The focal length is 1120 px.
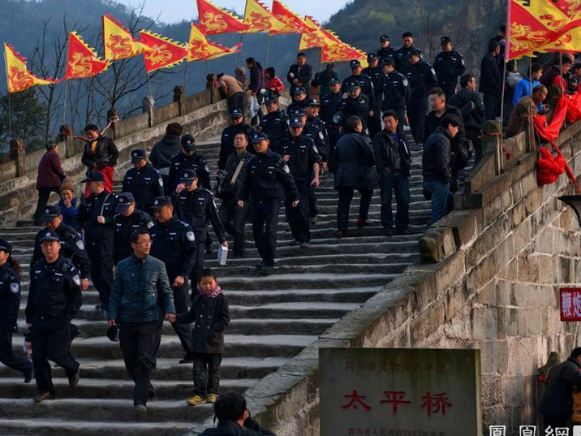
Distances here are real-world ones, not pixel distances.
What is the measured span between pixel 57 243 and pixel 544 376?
25.0 ft

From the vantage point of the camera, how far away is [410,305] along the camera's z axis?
11323 mm

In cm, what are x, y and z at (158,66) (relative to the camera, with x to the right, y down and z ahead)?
(-260, -297, 2198)

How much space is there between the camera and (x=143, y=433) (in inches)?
388

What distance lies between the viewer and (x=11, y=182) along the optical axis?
1888 cm

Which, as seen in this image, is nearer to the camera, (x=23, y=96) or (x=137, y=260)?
(x=137, y=260)

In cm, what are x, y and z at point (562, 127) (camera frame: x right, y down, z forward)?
(396, -132, 1644)

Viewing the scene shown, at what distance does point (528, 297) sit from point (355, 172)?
2.96 m

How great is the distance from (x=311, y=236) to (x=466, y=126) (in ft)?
11.1

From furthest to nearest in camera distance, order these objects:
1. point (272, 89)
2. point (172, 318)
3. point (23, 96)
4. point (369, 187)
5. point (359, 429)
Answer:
1. point (23, 96)
2. point (272, 89)
3. point (369, 187)
4. point (172, 318)
5. point (359, 429)

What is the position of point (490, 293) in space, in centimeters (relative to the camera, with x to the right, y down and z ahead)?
(245, 92, 1378)

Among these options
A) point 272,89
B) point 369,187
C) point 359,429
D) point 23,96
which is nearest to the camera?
point 359,429

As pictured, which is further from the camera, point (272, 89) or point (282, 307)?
point (272, 89)

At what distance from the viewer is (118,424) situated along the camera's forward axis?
10129mm

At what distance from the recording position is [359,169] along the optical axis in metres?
14.5

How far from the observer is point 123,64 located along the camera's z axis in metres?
44.6

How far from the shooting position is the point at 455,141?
14.6 meters

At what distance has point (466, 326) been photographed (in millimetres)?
13052

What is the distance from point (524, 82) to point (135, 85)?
56.0m

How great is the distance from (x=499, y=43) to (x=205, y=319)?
38.5 feet

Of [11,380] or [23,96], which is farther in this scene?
[23,96]

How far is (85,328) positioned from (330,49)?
13102mm

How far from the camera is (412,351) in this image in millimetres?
6811
